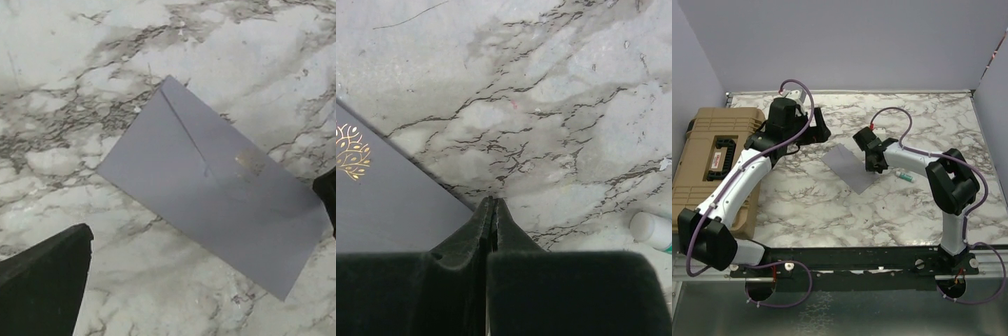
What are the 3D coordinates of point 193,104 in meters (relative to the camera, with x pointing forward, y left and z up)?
(0.388, -0.024, 0.059)

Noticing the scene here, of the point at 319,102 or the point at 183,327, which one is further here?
the point at 319,102

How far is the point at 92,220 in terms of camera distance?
358 mm

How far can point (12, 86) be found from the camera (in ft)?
1.157

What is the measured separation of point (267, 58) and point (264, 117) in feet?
0.203

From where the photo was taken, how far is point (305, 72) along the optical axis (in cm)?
42.9

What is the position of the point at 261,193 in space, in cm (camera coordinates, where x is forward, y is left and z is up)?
(39.8, -9.2, -2.5)

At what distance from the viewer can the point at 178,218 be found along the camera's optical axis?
0.375 meters

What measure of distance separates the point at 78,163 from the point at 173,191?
8.4 cm

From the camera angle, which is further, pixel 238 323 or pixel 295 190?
pixel 295 190

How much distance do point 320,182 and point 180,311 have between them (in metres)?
0.182

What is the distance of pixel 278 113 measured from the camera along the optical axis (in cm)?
41.5

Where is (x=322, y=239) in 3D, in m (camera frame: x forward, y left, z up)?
(0.414, -0.163, -0.075)

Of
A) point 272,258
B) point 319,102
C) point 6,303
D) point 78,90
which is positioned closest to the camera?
point 6,303

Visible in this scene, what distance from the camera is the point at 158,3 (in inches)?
15.44

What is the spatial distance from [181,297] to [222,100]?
18.9cm

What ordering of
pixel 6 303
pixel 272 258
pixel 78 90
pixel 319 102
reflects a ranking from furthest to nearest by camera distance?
pixel 319 102
pixel 272 258
pixel 78 90
pixel 6 303

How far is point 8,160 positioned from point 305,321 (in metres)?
0.314

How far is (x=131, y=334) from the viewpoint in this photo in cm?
35.6

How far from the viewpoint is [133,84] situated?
379 millimetres

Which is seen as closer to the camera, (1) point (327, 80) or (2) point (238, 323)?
(2) point (238, 323)

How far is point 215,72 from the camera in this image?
1.315 feet

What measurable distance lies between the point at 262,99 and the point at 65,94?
18.6 cm
